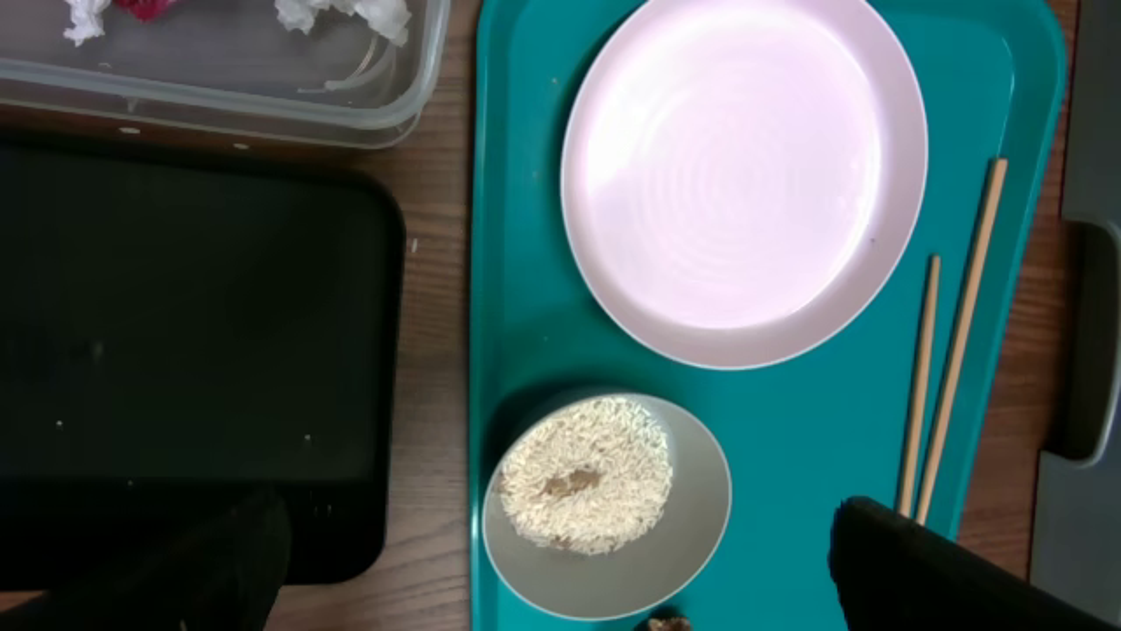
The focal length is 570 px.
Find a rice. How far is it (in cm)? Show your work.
Pixel: (585, 479)
Edge pixels: (509, 519), (666, 441)
Apparent size = sqrt((666 - 509)^2 + (519 - 441)^2) = 175 px
Physical size ≈ 9.2 cm
Distance from the camera = focal length * physical size / apparent size = 570 * 9.2 / 175 = 30.0 cm
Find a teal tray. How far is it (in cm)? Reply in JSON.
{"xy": [803, 418], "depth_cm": 33.0}
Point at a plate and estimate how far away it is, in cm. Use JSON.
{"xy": [745, 158], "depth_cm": 28.0}
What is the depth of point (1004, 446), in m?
0.368
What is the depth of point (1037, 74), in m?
0.295
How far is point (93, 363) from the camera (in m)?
0.252
